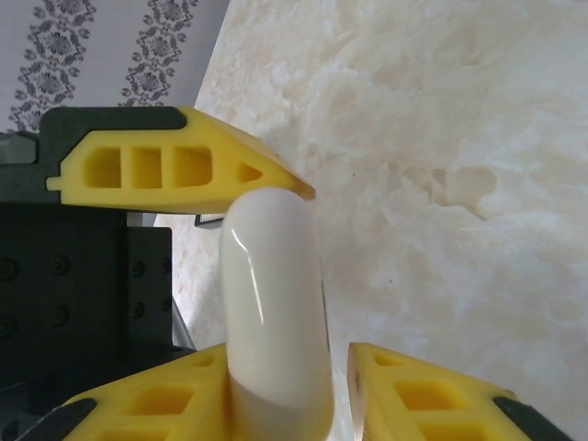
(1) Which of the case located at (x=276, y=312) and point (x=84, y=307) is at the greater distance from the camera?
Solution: point (x=84, y=307)
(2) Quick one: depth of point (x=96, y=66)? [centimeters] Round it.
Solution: ~56 centimetres
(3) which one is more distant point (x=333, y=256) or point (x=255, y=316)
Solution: point (x=333, y=256)
